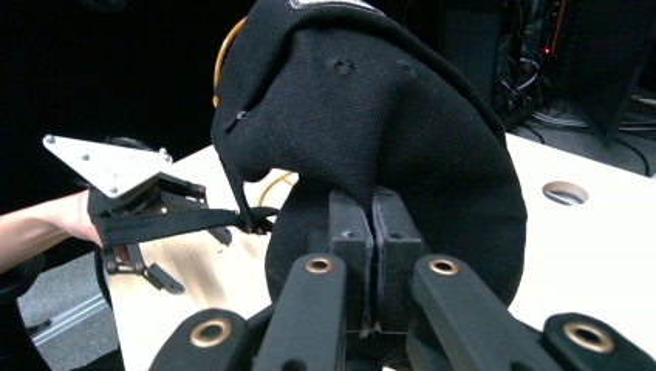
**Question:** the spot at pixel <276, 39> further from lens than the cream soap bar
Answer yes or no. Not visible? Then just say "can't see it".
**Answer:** can't see it

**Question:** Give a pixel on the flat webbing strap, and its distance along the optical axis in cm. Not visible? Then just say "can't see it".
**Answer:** <166, 224>, 30cm

